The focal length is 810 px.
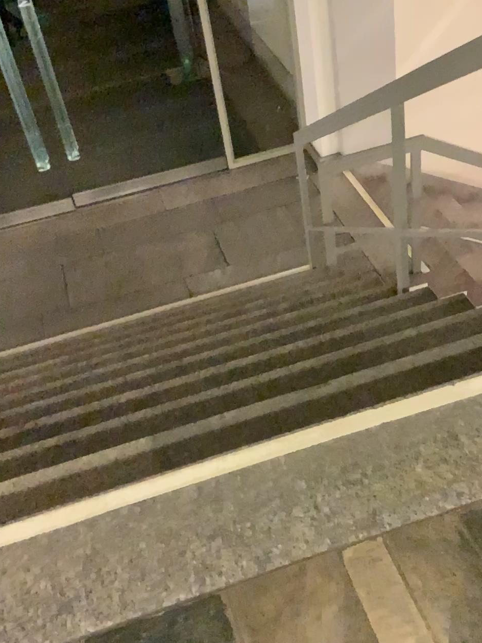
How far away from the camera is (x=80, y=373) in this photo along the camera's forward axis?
3.28m

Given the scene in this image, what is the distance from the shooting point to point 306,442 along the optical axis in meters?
1.79

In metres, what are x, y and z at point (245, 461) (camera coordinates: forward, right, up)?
(1.77, 0.01, -0.31)

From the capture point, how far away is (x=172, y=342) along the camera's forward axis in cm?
342

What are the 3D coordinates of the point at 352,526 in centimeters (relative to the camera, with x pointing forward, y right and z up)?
(161, 22, -41)

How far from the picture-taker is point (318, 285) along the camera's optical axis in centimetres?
403

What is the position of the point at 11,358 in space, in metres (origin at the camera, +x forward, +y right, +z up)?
(4.12, -1.14, -0.18)

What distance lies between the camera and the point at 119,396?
268 centimetres

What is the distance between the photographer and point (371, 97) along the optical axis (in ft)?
9.17

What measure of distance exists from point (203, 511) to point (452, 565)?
519mm

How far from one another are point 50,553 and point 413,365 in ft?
3.44

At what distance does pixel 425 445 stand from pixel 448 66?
1.14 m

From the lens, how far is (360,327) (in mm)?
2787

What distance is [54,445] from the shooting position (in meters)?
2.30

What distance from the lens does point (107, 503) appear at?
1751 millimetres
